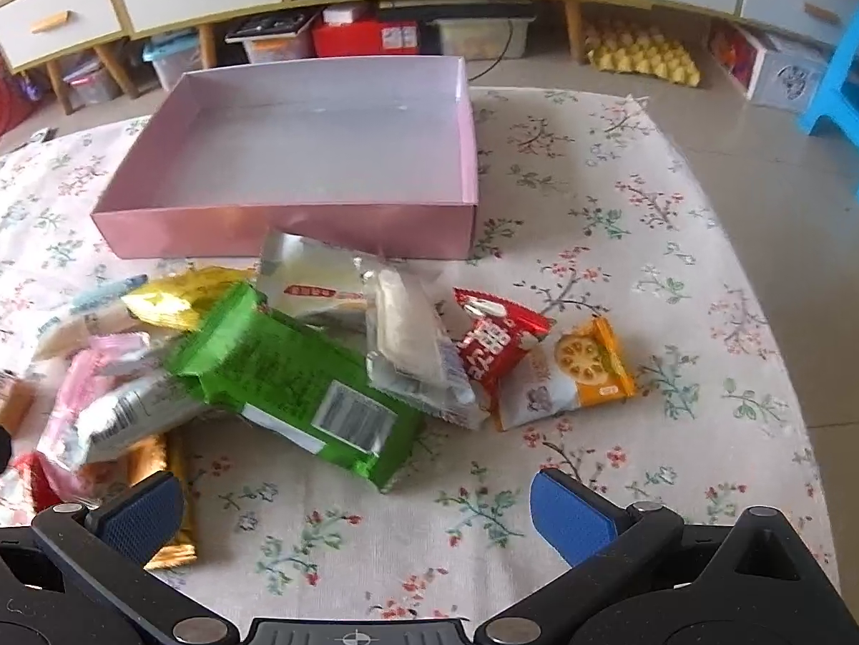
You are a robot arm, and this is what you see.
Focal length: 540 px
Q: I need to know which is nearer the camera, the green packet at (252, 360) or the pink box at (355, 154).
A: the green packet
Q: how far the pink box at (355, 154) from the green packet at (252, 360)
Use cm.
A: 23.5cm
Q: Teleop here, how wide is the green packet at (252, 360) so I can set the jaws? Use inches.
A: 1.8in
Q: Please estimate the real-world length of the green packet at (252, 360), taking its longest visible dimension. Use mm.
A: 110mm
